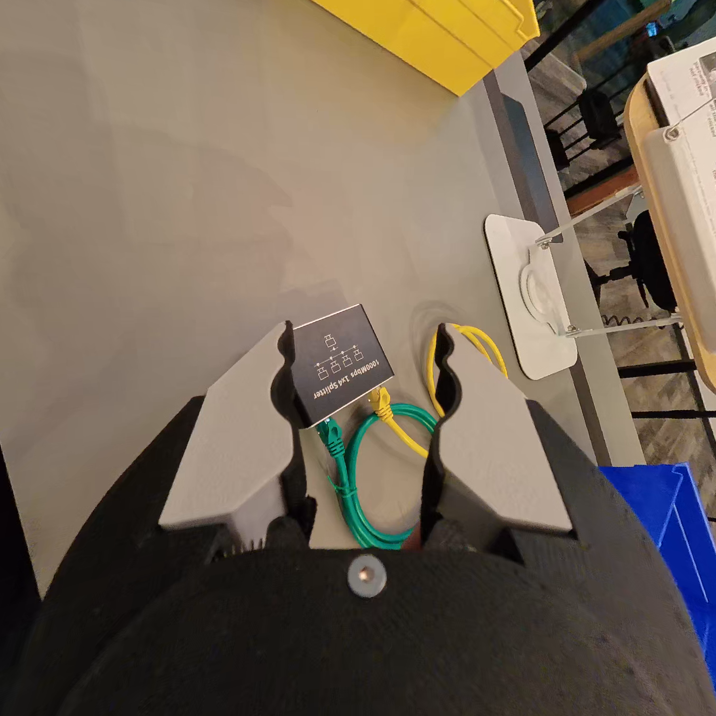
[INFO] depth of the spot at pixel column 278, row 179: 26 centimetres
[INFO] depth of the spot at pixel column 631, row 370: 169 centimetres
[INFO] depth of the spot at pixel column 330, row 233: 27 centimetres
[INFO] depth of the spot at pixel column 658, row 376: 292 centimetres
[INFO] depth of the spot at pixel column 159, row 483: 7 centimetres
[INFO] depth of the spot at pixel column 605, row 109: 188 centimetres
